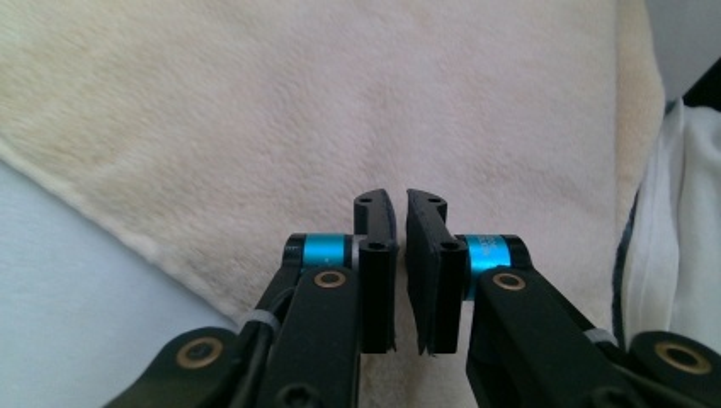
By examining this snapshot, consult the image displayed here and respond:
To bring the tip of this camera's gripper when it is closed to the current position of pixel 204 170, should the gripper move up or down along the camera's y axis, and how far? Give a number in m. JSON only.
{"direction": "up", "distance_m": 0.020}

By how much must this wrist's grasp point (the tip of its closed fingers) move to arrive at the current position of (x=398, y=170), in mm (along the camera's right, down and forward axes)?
(6, -21, 36)

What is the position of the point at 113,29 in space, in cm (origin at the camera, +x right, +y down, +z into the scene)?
(-10.8, -7.6, 16.0)

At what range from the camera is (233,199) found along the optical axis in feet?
0.431

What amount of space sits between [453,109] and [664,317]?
0.474ft

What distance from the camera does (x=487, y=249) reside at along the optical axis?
82 millimetres

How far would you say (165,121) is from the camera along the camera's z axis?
0.142 metres

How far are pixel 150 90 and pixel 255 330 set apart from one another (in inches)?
5.03

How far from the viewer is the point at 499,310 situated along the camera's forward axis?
0.063 metres

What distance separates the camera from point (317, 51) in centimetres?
17.2

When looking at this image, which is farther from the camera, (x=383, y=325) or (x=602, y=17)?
(x=602, y=17)

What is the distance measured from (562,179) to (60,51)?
224mm

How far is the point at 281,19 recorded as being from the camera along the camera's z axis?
0.178 m

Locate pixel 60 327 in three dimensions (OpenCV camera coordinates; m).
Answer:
(-0.086, 0.035, 0.105)

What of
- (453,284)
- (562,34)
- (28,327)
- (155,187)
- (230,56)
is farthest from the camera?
(562,34)

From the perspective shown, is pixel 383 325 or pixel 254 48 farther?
pixel 254 48

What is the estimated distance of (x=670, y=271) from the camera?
7.39 inches

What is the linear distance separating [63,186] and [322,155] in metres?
0.089

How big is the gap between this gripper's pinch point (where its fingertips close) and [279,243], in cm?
4.0

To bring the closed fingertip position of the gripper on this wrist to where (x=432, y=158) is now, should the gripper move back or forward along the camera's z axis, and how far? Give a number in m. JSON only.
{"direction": "forward", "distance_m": 0.043}

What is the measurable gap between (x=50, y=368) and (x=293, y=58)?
14.0 cm

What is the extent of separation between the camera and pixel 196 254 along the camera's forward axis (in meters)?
0.121

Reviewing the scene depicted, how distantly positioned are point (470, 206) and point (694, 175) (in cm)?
16.2

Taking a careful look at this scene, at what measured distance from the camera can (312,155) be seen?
145mm

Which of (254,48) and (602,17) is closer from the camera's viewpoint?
(254,48)

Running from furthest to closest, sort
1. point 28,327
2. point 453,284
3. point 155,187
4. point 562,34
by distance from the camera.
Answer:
1. point 562,34
2. point 155,187
3. point 28,327
4. point 453,284

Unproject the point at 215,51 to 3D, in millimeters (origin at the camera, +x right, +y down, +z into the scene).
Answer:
(-64, -67, 162)
